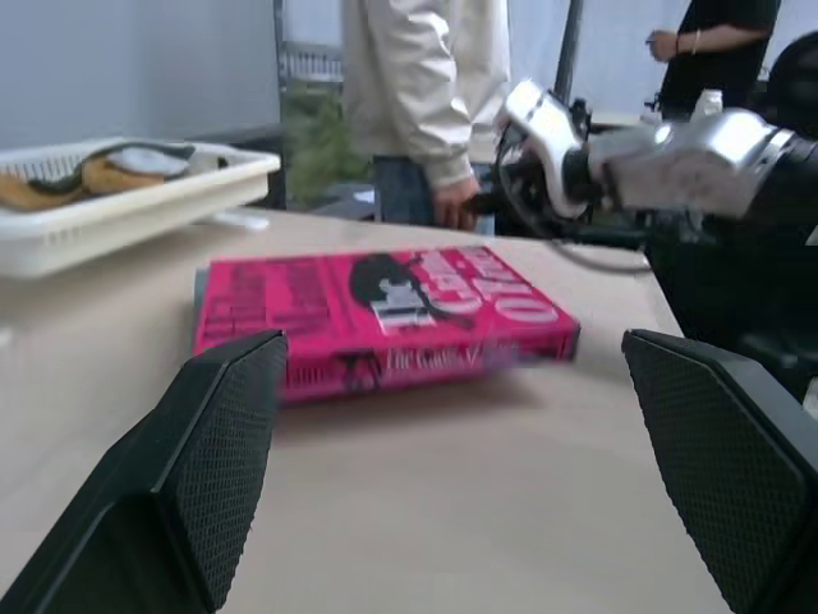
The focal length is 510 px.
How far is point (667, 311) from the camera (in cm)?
49.1
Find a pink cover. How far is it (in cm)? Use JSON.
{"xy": [371, 320], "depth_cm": 31.4}
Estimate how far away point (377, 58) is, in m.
0.844
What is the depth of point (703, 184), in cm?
32.3
